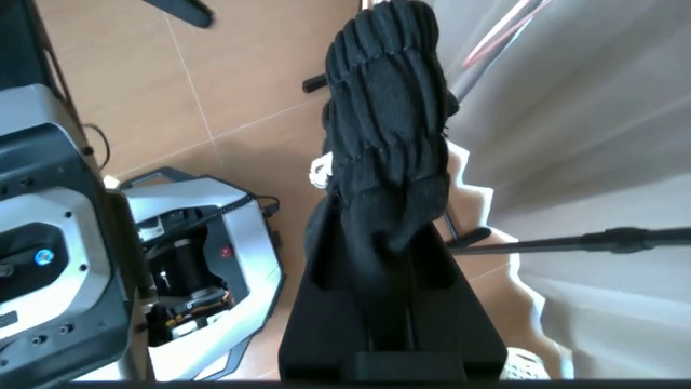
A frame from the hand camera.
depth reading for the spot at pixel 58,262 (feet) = 1.2
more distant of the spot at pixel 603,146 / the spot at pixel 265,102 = spot at pixel 265,102
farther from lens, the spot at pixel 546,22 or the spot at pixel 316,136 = spot at pixel 316,136
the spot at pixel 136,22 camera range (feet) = 4.3
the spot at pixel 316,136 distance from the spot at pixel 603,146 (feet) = 2.8
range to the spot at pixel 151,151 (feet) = 4.0
